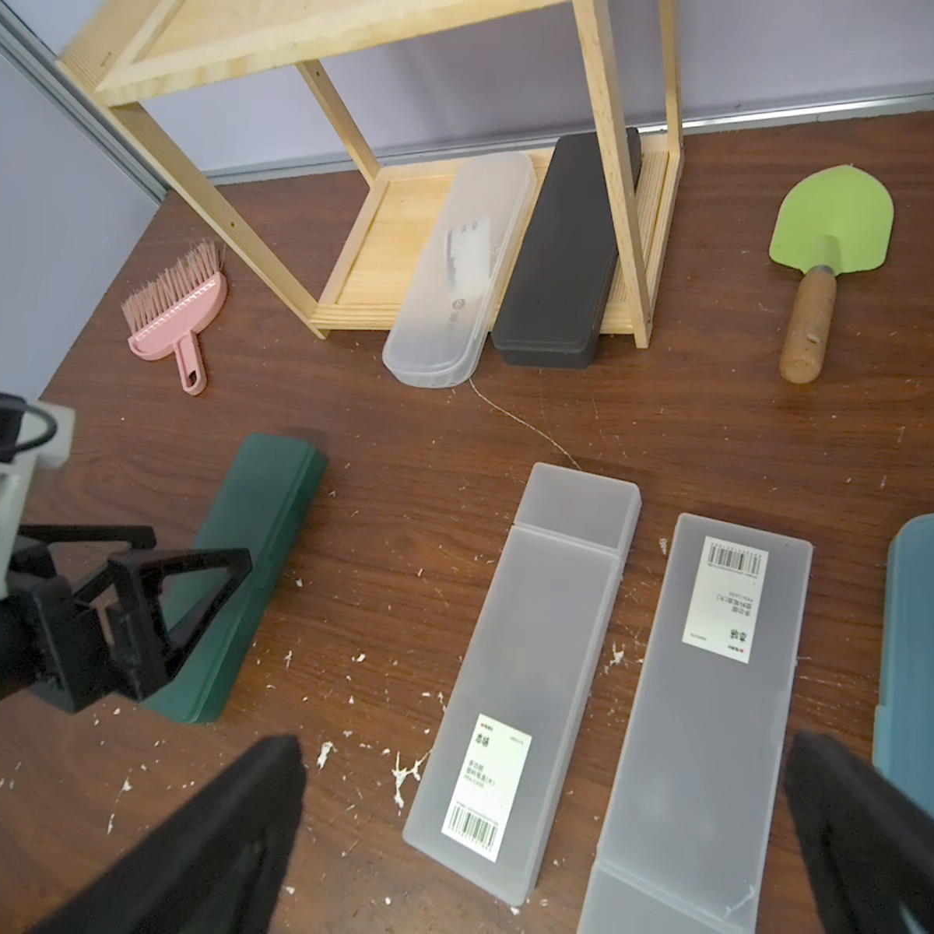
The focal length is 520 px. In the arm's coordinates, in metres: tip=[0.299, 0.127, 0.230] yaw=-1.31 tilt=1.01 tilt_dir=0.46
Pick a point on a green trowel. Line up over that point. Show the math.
Green trowel: at (835, 219)
Spot straight below the gripper: (647, 781)
Gap right in the image ≈ 0.168 m
Gap up in the image ≈ 0.326 m
Image right, in the arm's axes = (cos(yaw), sin(yaw)) = (cos(-1.31), sin(-1.31)) = (0.258, -0.966)
Image up, in the arm's axes = (-sin(yaw), cos(yaw)) = (0.966, 0.258)
Move = gap right × image right + gap up × image up = 0.168 × (0.258, -0.966) + 0.326 × (0.966, 0.258) = (0.358, -0.078) m
New position = tip + move = (0.299, 0.127) + (0.358, -0.078) = (0.657, 0.049) m
Length of the move = √(0.358² + (-0.078)²) = 0.366 m
Lined up to begin with (within 0.02 m)? 0.366 ≥ 0.02, so no
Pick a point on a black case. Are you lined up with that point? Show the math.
Black case: at (549, 319)
Spot straight below the gripper: (647, 781)
Gap right in the image ≈ -0.033 m
Gap up in the image ≈ 0.264 m
Image right, in the arm's axes = (cos(yaw), sin(yaw)) = (cos(-1.31), sin(-1.31)) = (0.258, -0.966)
Image up, in the arm's axes = (-sin(yaw), cos(yaw)) = (0.966, 0.258)
Move = gap right × image right + gap up × image up = -0.033 × (0.258, -0.966) + 0.264 × (0.966, 0.258) = (0.247, 0.100) m
New position = tip + move = (0.299, 0.127) + (0.247, 0.100) = (0.546, 0.227) m
Length of the move = √(0.247² + 0.100²) = 0.266 m
Lined up (within 0.02 m)? 0.266 ≥ 0.02, so no
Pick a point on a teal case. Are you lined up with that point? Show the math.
Teal case: at (264, 497)
Spot straight below the gripper: (647, 781)
Gap right in the image ≈ -0.276 m
Gap up in the image ≈ 0.181 m
Image right, in the arm's axes = (cos(yaw), sin(yaw)) = (cos(-1.31), sin(-1.31)) = (0.258, -0.966)
Image up, in the arm's axes = (-sin(yaw), cos(yaw)) = (0.966, 0.258)
Move = gap right × image right + gap up × image up = -0.276 × (0.258, -0.966) + 0.181 × (0.966, 0.258) = (0.104, 0.313) m
New position = tip + move = (0.299, 0.127) + (0.104, 0.313) = (0.403, 0.440) m
Length of the move = √(0.104² + 0.313²) = 0.330 m
Lined up (within 0.02 m)? 0.330 ≥ 0.02, so no
